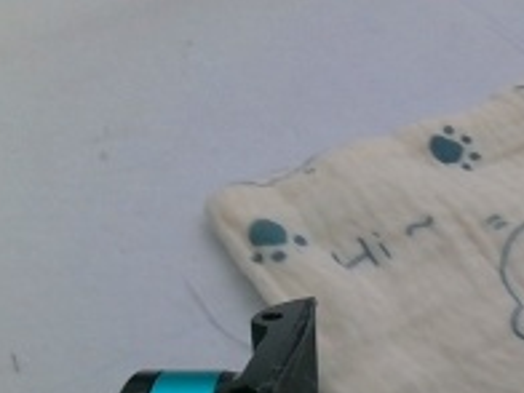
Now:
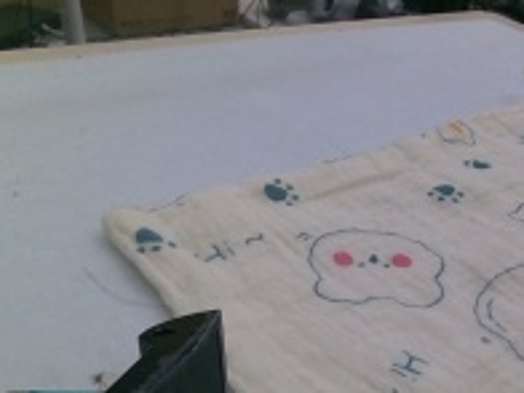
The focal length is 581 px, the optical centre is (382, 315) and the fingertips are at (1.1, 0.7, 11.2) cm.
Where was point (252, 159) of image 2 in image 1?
[413, 85]
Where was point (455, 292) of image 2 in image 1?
out of view
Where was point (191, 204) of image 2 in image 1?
[325, 169]
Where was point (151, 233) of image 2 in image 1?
[270, 228]
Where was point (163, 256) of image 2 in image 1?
[290, 270]
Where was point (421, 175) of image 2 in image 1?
out of view
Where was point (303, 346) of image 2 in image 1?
out of view
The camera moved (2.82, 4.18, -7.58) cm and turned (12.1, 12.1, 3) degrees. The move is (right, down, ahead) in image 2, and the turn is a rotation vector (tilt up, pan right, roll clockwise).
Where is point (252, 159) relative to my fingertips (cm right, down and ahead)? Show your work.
Match in image 1: (413, 85)
Lens distortion: small
With the camera's turn undone = (413, 85) rotated by (-12.1, -12.1, -3) degrees = (282, 218)
Parallax in y = 218 − 159 = 59 px
Pixels from centre = 218 − 315 = -97 px
Depth = (focal length × move down − pixels from centre × move ahead) / parallax = (581 × 4.18 − (-97) × (-7.58)) / 59 = (2428.58 − 735.26) / 59 = 1693.32 / 59 = 28.7 cm
Right of the camera = (x − centre x) × depth / focal length = (252 − 382) × 28.7 / 581 = -6.4 cm
Down from the camera = (y − centre y) × depth / focal length = (159 − 315) × 28.7 / 581 = -7.7 cm
Offset = (right, down, depth) − fingertips = (-6.4, -7.7, 28.7) − (1.1, 0.7, 11.2) = (-7.5, -8.4, 17.5) cm
Between the fingers? no
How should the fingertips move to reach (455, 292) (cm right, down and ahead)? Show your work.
Match in image 1: out of view, so can't triangulate
Depth by eye ≈ 23.4 cm
Right of the camera = (x − centre x) × depth / focal length = (455 − 382) × 23.4 / 581 = 2.9 cm
Down from the camera = (y − centre y) × depth / focal length = (292 − 315) × 23.4 / 581 = -0.9 cm
Offset = (right, down, depth) − fingertips = (2.9, -0.9, 23.4) − (1.1, 0.7, 11.2) = (1.8, -1.6, 12.2) cm
Between the fingers? no
